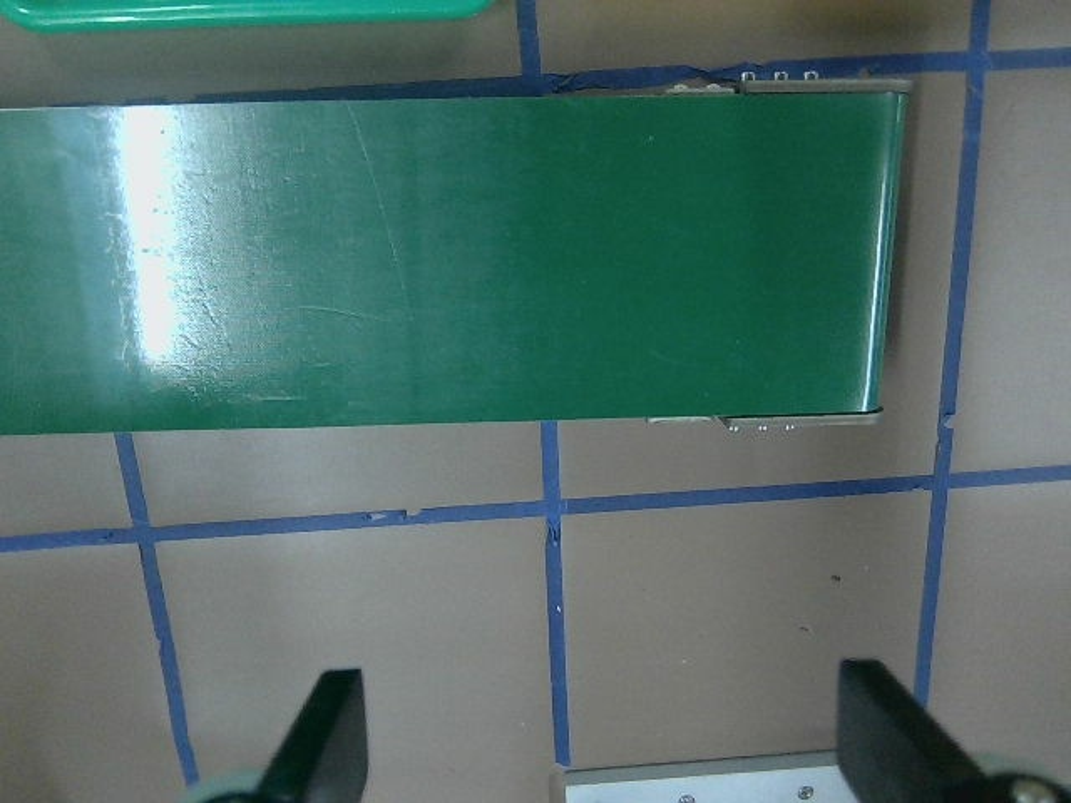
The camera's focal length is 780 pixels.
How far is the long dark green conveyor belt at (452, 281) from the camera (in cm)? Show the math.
True size ≈ 14.6 cm
Edges: (448, 101), (456, 421)
Size in the image = sqrt((456 - 448)^2 + (421 - 101)^2) = 320 px
Distance = focal length * true size / size in the image = 780 * 14.6 / 320 = 35.6 cm
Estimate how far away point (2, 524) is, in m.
0.462
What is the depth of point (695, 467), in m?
0.467
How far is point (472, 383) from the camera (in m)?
0.375
